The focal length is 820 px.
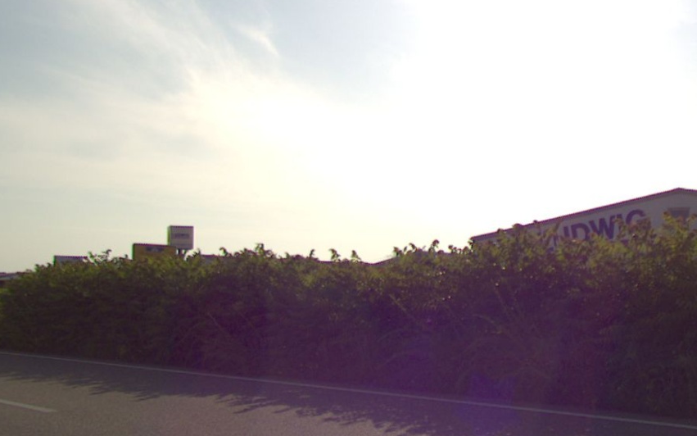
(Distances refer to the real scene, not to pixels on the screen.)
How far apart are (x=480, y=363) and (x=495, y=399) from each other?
130 centimetres

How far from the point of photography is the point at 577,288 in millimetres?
10819

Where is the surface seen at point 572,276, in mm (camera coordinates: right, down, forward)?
(3126, 785, 11147)

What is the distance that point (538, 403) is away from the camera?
997cm

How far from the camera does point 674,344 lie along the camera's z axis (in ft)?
31.5

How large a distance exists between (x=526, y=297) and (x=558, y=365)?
1038 mm

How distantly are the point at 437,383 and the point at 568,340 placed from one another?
1949 mm

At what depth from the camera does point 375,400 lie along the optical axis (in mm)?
10687

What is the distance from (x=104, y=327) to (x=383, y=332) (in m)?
7.95

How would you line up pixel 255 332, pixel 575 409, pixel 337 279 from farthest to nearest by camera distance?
1. pixel 255 332
2. pixel 337 279
3. pixel 575 409

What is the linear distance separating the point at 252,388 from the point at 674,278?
6558 millimetres

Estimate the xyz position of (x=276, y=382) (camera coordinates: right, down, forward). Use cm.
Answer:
(-115, 259, 1330)

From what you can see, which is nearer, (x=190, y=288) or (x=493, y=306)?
(x=493, y=306)

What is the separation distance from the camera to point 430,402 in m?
10.3

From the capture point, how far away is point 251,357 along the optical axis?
48.9 feet

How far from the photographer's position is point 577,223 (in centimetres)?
5514

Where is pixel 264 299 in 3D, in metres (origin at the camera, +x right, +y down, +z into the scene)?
(-1.50, 1.44, 14.91)

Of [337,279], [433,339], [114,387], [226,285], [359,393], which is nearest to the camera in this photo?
[359,393]

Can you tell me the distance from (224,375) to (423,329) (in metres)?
4.27

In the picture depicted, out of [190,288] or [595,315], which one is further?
[190,288]

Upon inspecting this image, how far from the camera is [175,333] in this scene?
16787 millimetres

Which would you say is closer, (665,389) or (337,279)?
(665,389)

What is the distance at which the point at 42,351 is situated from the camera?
20.8 metres
